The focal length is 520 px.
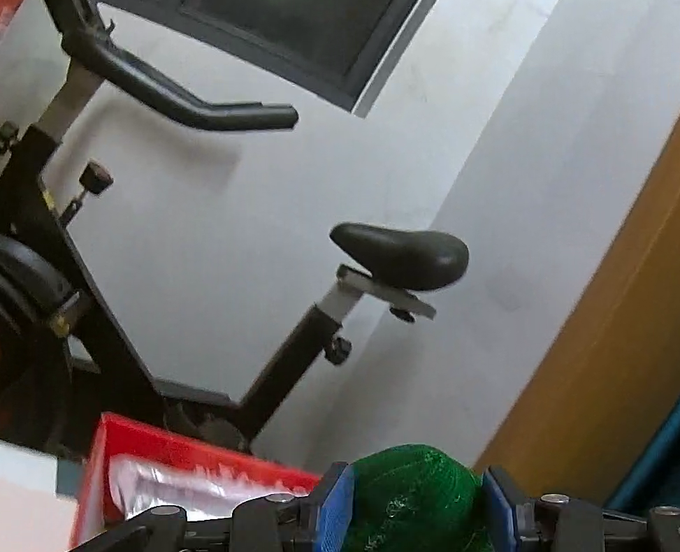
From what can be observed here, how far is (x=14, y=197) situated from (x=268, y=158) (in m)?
0.539

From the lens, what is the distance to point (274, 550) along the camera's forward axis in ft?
0.251

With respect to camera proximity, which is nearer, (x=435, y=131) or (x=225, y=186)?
(x=225, y=186)

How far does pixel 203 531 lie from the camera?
0.091 metres

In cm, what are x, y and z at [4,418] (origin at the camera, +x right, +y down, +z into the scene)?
(-61.7, 22.6, 77.8)

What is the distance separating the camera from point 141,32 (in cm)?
94.4

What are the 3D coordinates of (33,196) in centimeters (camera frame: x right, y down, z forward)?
(-48.3, -13.9, 71.6)

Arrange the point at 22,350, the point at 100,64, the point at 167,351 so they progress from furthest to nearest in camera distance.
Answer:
the point at 167,351
the point at 22,350
the point at 100,64

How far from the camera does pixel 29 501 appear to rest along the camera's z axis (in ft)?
1.323

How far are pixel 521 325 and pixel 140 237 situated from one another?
781 mm

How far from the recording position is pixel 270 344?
1.209 meters

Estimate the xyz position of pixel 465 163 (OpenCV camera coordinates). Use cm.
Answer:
(28.8, -26.9, 119.0)

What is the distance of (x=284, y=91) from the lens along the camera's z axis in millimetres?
1060

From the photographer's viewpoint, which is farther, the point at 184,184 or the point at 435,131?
the point at 435,131

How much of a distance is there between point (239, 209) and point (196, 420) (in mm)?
463

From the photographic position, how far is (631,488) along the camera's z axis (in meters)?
0.818

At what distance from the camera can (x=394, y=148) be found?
45.17 inches

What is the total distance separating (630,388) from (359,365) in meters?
0.701

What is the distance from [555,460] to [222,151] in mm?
865

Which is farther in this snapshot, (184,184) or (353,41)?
(353,41)

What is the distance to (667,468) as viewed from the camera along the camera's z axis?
0.780 m

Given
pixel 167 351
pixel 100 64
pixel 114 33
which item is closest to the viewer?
pixel 100 64

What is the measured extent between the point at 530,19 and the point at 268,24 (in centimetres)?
61.3
